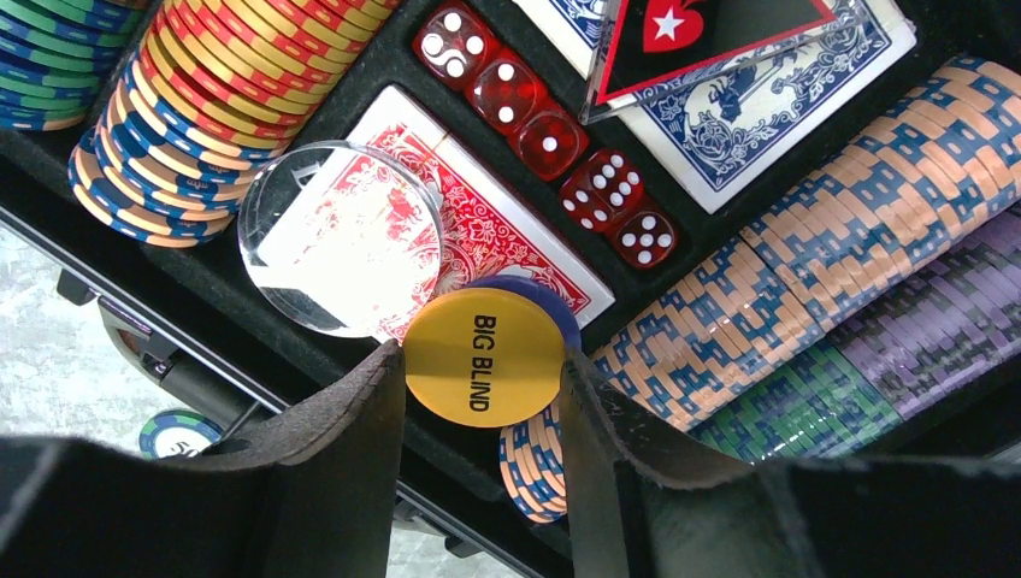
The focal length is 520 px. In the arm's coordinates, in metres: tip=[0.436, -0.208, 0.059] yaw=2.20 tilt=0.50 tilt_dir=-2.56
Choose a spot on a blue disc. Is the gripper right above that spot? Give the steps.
Blue disc: at (519, 285)
Going straight down, the gripper lands at: (487, 353)
Gap right in the picture ≈ 0.009 m
Gap up in the picture ≈ 0.017 m
Picture right, in the arm's axes = (cos(yaw), sin(yaw)) = (cos(2.20), sin(2.20)) = (-0.589, 0.808)
Picture up, in the arm's axes = (-sin(yaw), cos(yaw)) = (-0.808, -0.589)
Move = gap right × picture right + gap up × picture up = 0.009 × (-0.589, 0.808) + 0.017 × (-0.808, -0.589) = (-0.019, -0.003) m
New position = tip + move = (0.436, -0.208) + (-0.019, -0.003) = (0.417, -0.211) m
Distance to move = √((-0.019)² + (-0.003)²) = 0.019 m
Lined up (within 0.02 m)? 0.019 < 0.02, so yes
